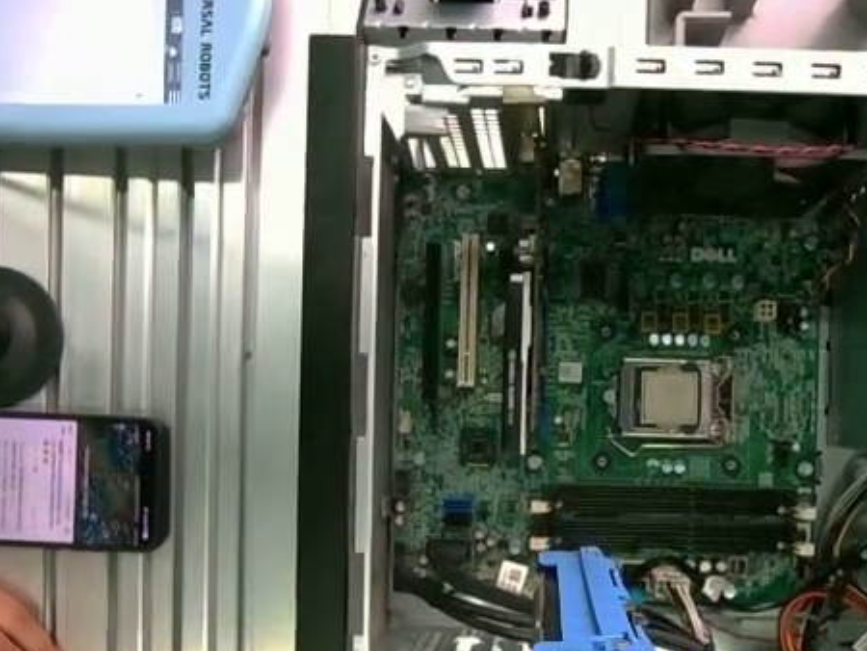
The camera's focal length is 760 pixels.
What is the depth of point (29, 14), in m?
0.421
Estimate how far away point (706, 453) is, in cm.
44.0
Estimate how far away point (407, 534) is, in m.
0.438
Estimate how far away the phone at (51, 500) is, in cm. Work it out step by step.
Actual size: about 7.7 cm
Endpoints: (51, 415), (51, 546)
Size in the image = 546 - 415 = 131 px
Distance from the camera = focal length * actual size / size in the image = 760 * 7.7 / 131 = 44.7 cm
